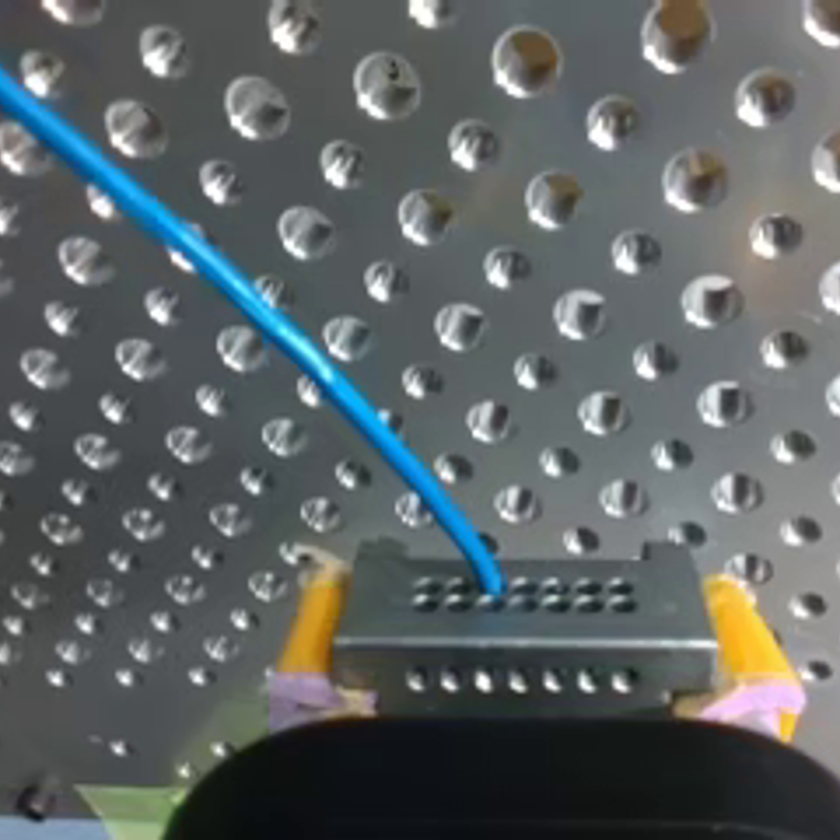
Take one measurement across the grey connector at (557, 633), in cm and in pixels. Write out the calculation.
Real size: about 4.3 cm
Opposite edges: (337, 633), (715, 633)
Size in pixels = 715 - 337 = 378 px
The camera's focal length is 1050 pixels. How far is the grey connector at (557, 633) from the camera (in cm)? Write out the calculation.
Distance from the camera = focal length * real size / size in pixels = 1050 * 4.3 / 378 = 11.9 cm
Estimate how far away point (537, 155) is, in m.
0.149
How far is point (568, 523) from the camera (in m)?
0.196
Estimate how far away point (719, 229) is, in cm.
15.2
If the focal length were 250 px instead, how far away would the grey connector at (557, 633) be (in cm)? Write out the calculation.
Distance from the camera = focal length * real size / size in pixels = 250 * 4.3 / 378 = 2.8 cm
